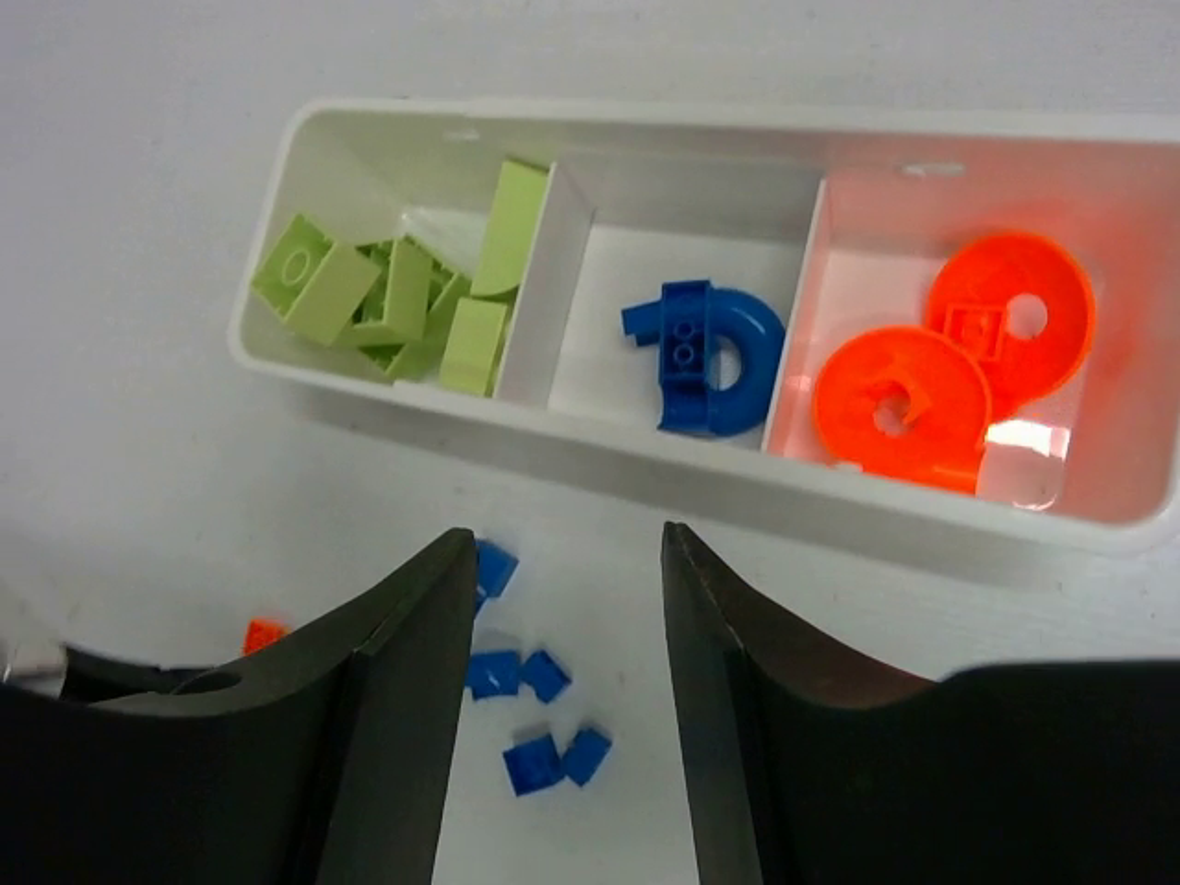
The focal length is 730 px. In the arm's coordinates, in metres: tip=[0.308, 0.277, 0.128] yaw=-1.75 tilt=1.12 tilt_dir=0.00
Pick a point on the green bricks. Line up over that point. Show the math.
Green bricks: pixel (395, 286)
Spot straight below the gripper: (690, 567)
Offset right in the picture ~ -0.083 m
Offset up in the picture ~ 0.093 m
Picture right, in the arm's axes = (cos(yaw), sin(yaw)) = (cos(-1.75), sin(-1.75)) = (-0.178, -0.984)
Picture up, in the arm's axes = (-sin(yaw), cos(yaw)) = (0.984, -0.178)
Move = offset right * picture right + offset up * picture up = -0.083 * (-0.178, -0.984) + 0.093 * (0.984, -0.178) = (0.106, 0.065) m
Goal = tip + move = (0.308, 0.277) + (0.106, 0.065) = (0.414, 0.342) m
Distance to move = sqrt(0.106**2 + 0.065**2) = 0.124 m
Lined up already (within 0.02 m)? 0.124 >= 0.02, so no
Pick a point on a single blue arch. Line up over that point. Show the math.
Single blue arch: pixel (710, 351)
Spot straight below the gripper: (690, 567)
Offset right in the picture ~ 0.016 m
Offset up in the picture ~ 0.065 m
Picture right, in the arm's axes = (cos(yaw), sin(yaw)) = (cos(-1.75), sin(-1.75)) = (-0.178, -0.984)
Picture up, in the arm's axes = (-sin(yaw), cos(yaw)) = (0.984, -0.178)
Move = offset right * picture right + offset up * picture up = 0.016 * (-0.178, -0.984) + 0.065 * (0.984, -0.178) = (0.061, -0.027) m
Goal = tip + move = (0.308, 0.277) + (0.061, -0.027) = (0.369, 0.250) m
Distance to move = sqrt(0.061**2 + (-0.027)**2) = 0.067 m
Lined up already (within 0.02 m)? 0.067 >= 0.02, so no
